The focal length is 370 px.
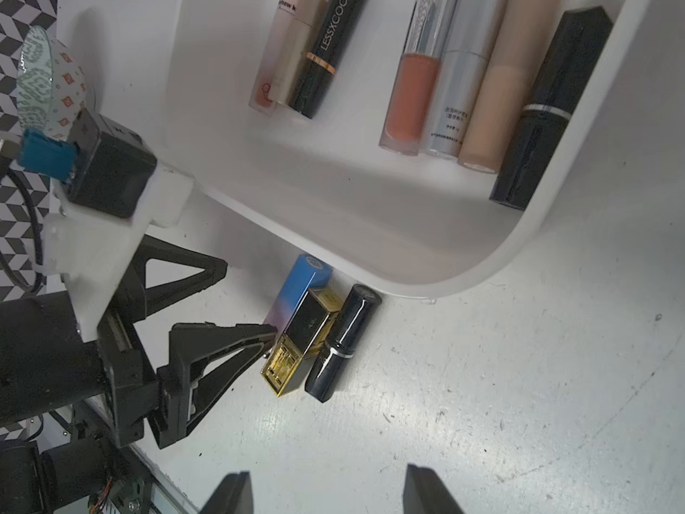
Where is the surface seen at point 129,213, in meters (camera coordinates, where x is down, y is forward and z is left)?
(-0.019, 0.162, 0.101)

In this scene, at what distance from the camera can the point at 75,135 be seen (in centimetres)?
15.6

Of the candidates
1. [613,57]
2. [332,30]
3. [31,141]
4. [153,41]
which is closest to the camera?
[613,57]

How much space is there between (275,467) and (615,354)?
0.224 metres

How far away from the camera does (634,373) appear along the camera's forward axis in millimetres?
168

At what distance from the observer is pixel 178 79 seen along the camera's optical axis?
0.243 metres

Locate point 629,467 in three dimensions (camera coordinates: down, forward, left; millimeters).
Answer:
(85, 167, -123)

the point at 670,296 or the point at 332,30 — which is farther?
the point at 332,30

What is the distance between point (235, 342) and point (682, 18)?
249 mm

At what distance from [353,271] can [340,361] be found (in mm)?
81

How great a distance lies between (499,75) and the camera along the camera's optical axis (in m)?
0.181

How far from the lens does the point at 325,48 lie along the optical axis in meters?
0.230

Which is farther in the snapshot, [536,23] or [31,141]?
[536,23]

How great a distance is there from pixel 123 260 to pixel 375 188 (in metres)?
0.146

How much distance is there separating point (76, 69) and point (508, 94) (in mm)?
450

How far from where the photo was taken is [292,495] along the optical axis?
0.852ft

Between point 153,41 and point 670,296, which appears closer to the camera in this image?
point 670,296

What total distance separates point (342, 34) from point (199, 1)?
3.88 inches

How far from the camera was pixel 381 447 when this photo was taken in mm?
224

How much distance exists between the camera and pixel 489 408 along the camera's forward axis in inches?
7.69

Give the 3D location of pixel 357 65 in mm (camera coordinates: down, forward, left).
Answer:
(-111, 237, -8)

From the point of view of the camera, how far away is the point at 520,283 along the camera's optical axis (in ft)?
0.624

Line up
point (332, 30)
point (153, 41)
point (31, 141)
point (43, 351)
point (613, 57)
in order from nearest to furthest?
point (613, 57), point (31, 141), point (43, 351), point (332, 30), point (153, 41)
